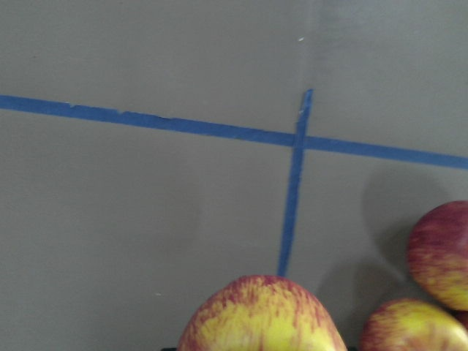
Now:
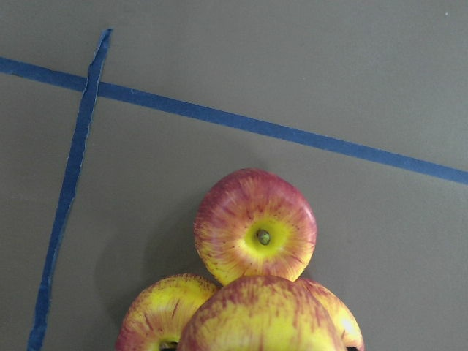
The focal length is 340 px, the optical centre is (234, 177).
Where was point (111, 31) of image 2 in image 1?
[312, 90]
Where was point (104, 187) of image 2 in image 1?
[318, 228]
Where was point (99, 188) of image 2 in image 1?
[314, 229]
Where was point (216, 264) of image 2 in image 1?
[466, 290]
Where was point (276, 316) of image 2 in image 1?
moved
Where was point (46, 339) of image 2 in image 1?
out of view
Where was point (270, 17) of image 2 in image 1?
[439, 63]
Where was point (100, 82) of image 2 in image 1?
[306, 137]
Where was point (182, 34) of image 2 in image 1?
[369, 86]
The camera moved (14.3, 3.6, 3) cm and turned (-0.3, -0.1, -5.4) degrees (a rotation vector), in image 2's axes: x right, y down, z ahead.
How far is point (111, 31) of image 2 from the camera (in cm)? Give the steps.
Match in image 1: (312, 90)
Lens distortion: small
With the camera's turn undone = (312, 90) rotated by (0.3, 0.1, 5.4) degrees = (321, 96)
Parallax in x = 321 − 111 = 210 px
Pixels from centre = 321 − 234 = 87 px
Depth = (focal length × move right − pixels from centre × move ahead) / parallax = (340 × 14.3 − 87 × 3) / 210 = (4862 − 261) / 210 = 4601 / 210 = 21.9 cm
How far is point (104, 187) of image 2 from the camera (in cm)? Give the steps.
Match in image 1: (318, 228)
Lens distortion: small
With the camera's turn undone = (318, 228) rotated by (0.3, 0.1, 5.4) degrees = (313, 234)
Parallax in x = 313 − 104 = 209 px
Pixels from centre = 313 − 234 = 79 px
Depth = (focal length × move right − pixels from centre × move ahead) / parallax = (340 × 14.3 − 79 × 3) / 209 = (4862 − 237) / 209 = 4625 / 209 = 22.1 cm
